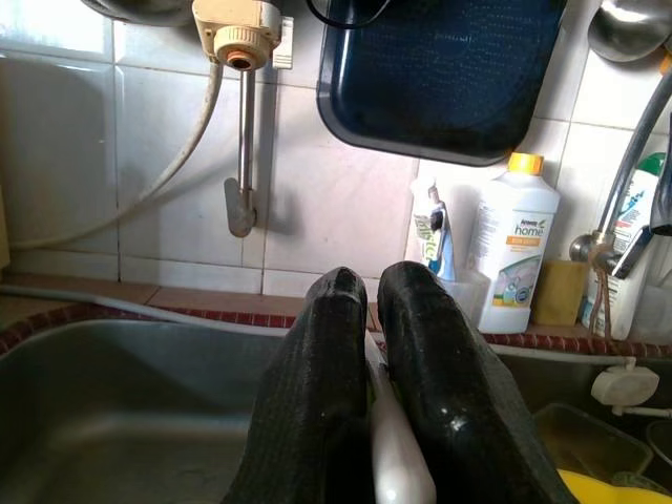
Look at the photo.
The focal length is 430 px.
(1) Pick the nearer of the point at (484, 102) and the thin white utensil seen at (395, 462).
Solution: thin white utensil seen at (395, 462)
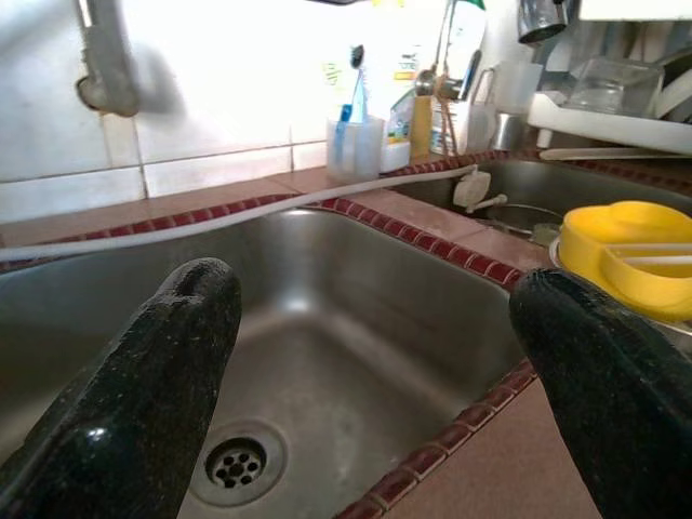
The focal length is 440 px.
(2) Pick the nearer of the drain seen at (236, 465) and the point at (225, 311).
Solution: point at (225, 311)
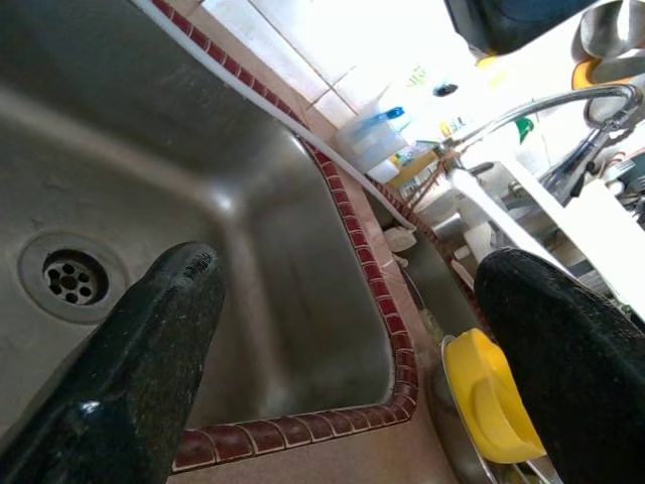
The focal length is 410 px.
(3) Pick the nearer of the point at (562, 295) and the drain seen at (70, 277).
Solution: point at (562, 295)
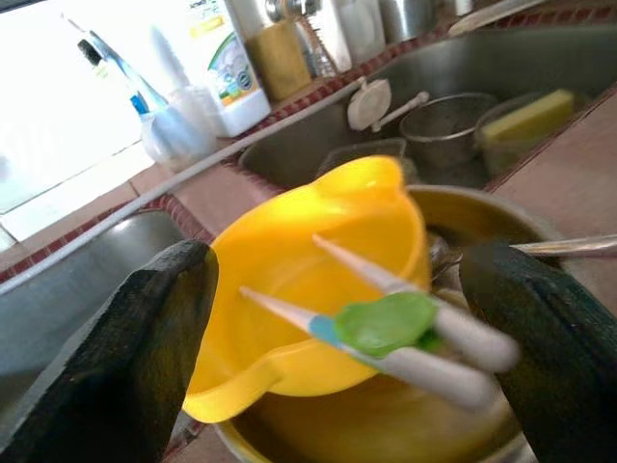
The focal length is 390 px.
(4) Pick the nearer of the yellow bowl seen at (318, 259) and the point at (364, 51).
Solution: yellow bowl seen at (318, 259)
